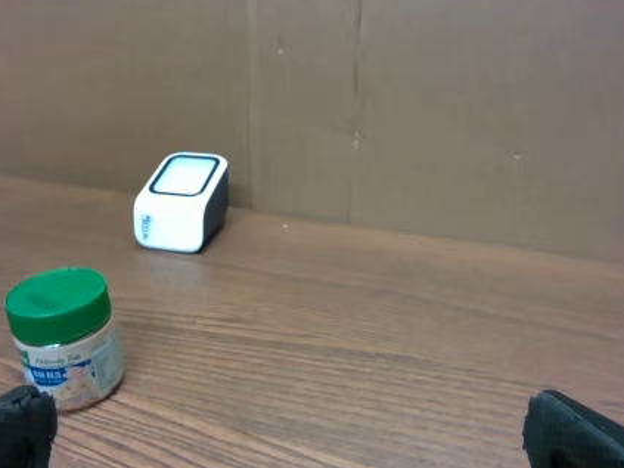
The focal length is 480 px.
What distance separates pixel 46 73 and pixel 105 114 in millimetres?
127

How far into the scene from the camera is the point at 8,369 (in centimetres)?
37.4

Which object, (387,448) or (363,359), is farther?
(363,359)

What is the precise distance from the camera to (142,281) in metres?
0.51

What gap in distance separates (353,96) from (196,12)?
0.772 ft

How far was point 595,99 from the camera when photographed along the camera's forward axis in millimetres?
512

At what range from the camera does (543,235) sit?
23.00 inches

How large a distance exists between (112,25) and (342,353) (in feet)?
1.88

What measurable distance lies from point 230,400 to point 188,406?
31mm

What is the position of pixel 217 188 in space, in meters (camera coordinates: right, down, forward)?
(-0.116, -0.056, 0.585)

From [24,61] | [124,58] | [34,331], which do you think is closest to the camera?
[34,331]

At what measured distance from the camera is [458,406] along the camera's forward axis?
13.77 inches

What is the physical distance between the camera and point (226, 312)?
0.46 meters

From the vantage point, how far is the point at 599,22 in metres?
0.48

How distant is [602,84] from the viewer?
504 millimetres

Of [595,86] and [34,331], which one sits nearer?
[34,331]

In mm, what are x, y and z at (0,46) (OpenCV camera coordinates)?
(-517, -311, 776)

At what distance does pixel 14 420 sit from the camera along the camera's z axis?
0.260 feet

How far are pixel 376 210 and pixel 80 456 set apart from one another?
1.475 feet

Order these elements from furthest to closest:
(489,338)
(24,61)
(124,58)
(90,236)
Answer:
1. (24,61)
2. (124,58)
3. (90,236)
4. (489,338)

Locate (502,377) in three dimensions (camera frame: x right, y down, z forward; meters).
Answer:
(0.150, 0.113, 0.379)

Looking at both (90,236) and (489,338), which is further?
(90,236)

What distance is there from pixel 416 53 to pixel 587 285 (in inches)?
12.44
